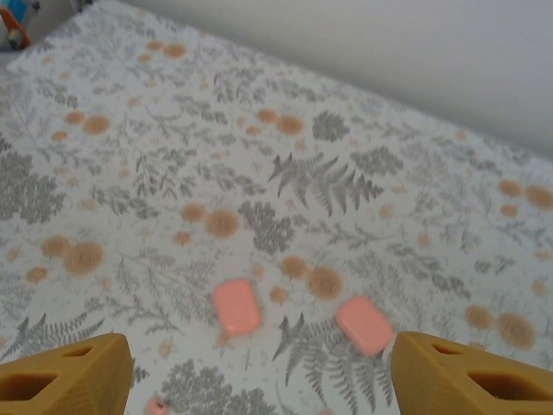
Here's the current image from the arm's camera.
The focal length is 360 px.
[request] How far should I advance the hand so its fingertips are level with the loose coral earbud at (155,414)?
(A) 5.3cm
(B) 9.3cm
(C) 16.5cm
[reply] (C) 16.5cm
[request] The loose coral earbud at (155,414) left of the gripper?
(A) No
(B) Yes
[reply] (B) Yes
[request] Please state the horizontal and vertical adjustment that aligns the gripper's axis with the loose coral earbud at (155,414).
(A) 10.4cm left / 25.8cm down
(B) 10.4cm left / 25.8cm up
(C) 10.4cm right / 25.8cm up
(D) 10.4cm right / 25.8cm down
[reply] (A) 10.4cm left / 25.8cm down
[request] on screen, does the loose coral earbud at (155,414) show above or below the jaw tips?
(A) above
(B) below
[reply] (B) below
